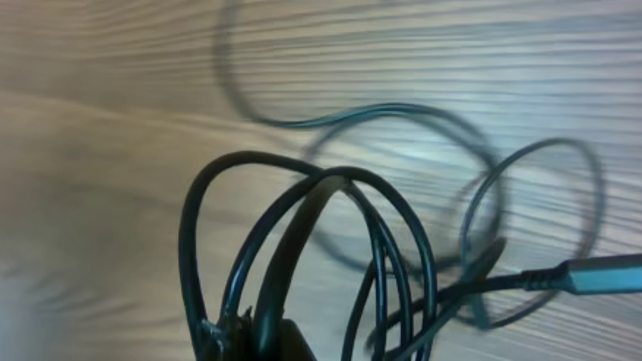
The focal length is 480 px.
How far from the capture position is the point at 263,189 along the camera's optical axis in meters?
0.371

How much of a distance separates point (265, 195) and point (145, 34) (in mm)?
181

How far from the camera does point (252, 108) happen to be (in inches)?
14.79

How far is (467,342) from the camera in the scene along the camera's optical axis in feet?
1.103

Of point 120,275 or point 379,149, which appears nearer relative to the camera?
point 379,149

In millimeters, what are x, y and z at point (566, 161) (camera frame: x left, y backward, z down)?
(-160, -328, -13)

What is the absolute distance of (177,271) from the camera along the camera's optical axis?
1.259ft

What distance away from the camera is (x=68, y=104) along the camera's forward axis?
0.414 metres

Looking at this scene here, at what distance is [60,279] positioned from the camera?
0.408 meters

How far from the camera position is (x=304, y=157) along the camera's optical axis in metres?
0.365

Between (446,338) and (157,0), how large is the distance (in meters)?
0.357

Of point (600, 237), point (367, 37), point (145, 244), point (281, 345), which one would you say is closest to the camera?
point (281, 345)

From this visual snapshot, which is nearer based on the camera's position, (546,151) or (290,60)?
(546,151)

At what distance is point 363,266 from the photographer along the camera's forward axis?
0.353 m

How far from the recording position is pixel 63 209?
41.0cm

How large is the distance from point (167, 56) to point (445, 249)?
0.892ft

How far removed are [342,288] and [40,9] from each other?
0.384 metres

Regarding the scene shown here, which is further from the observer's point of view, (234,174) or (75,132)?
(75,132)

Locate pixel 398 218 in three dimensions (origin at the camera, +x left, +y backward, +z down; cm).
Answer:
(-5.4, -34.9, 2.7)

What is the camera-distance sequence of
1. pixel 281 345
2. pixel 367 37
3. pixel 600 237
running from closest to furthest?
pixel 281 345
pixel 600 237
pixel 367 37

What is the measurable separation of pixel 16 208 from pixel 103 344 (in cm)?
15.5

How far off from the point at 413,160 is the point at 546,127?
0.288 feet

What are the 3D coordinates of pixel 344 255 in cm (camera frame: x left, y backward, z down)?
(-1.6, -35.6, 5.5)
